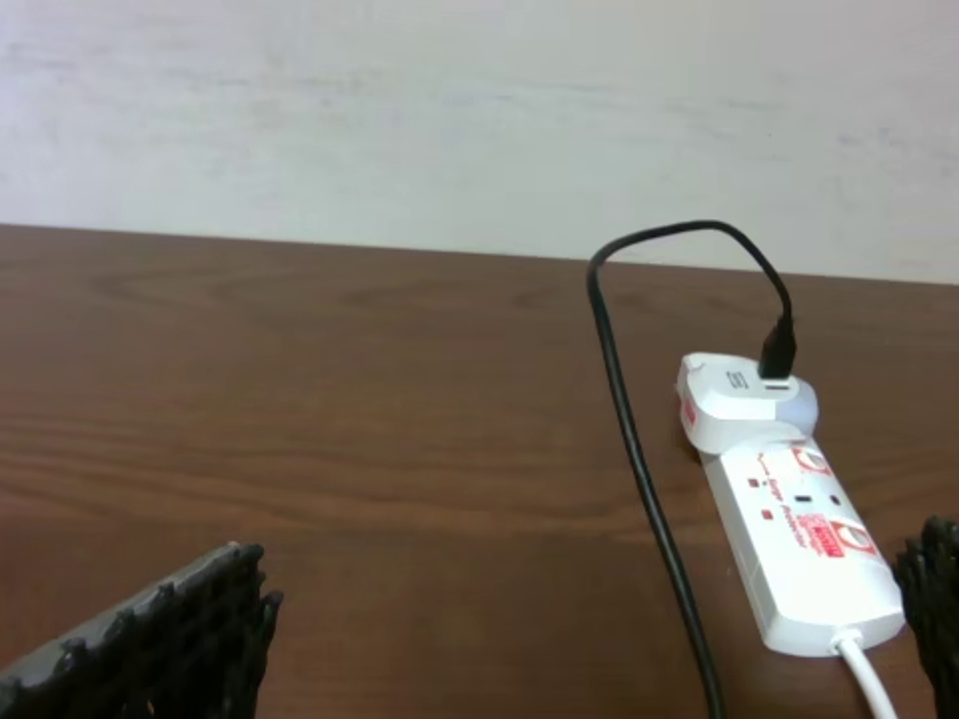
- the socket near 808,540 distance from lens: 29.1 cm.
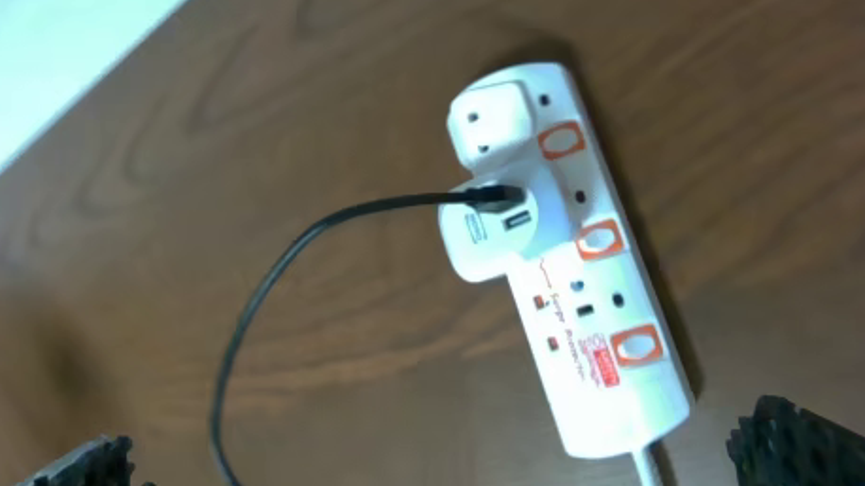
- the white adapter near 478,233 distance from lens: 30.3 cm.
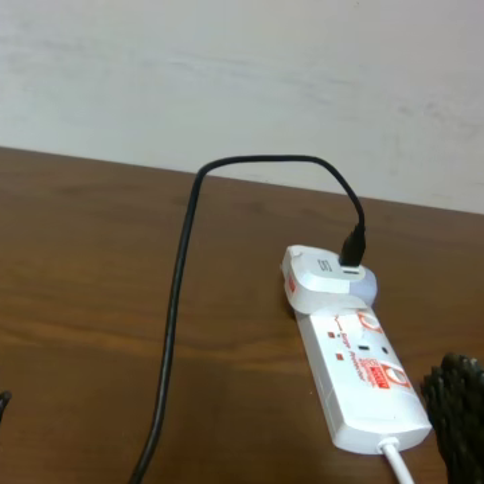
- the socket near 358,366 distance from lens: 31.0 cm.
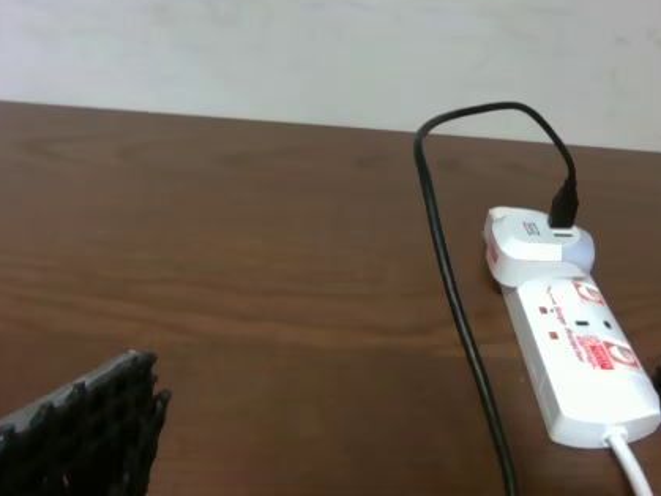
- the white adapter near 537,236 distance from lens: 35.6 cm.
